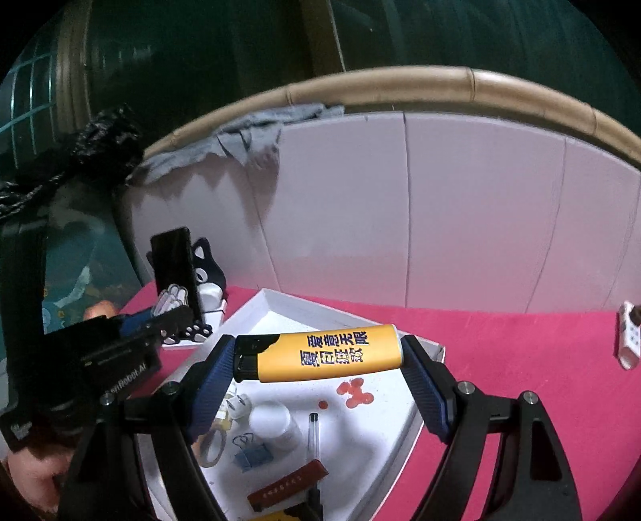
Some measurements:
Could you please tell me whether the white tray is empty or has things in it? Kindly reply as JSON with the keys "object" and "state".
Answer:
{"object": "white tray", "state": "has things in it"}
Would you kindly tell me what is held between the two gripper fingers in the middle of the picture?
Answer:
It is a yellow cylindrical object with a black end and a white label with dark printed characters.
Which of the point located at (329, 353) and the surface at (209, 81) is at the front, depth-wise?
Answer:
point located at (329, 353)
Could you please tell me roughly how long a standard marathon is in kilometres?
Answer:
A standard marathon is about 42.2 kilometres long.
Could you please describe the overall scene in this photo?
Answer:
A dark gripper holds a yellow object with a white label and dark printed characters above a white tray of small items. The tray rests on a bright pink surface, with a pale pink padded backrest and a curved bamboo-like rail behind it. A phone on a cartoon-style stand sits to the left, near part of a person's hand.
